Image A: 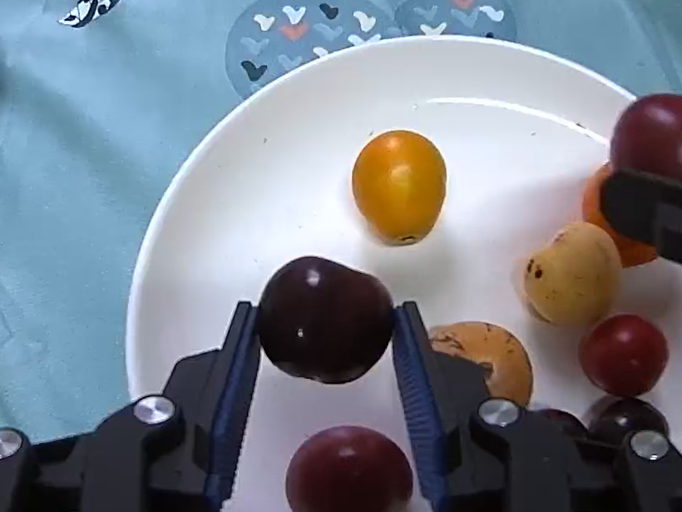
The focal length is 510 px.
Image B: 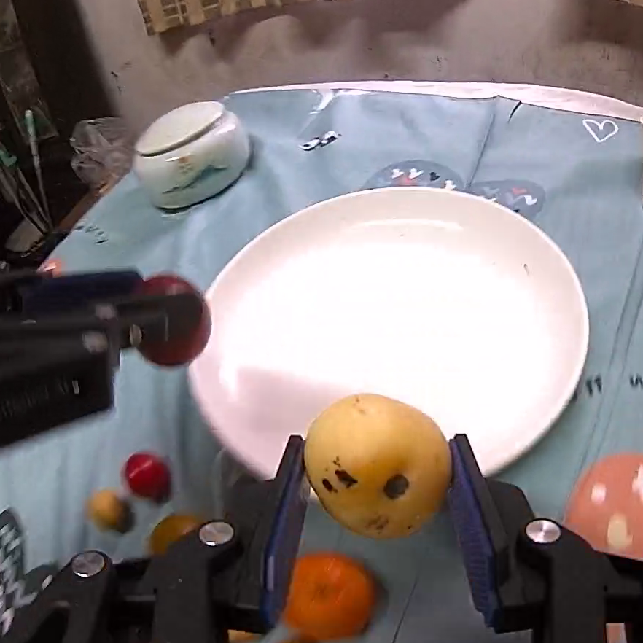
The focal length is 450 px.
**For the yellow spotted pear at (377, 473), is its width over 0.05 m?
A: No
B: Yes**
A

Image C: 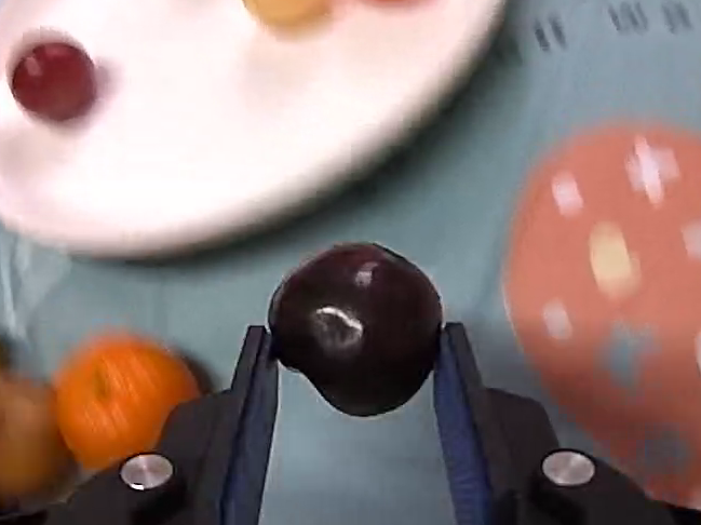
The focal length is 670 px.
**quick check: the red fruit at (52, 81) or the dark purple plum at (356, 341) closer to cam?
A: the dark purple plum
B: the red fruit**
A

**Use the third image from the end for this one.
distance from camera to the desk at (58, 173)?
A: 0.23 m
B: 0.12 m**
A

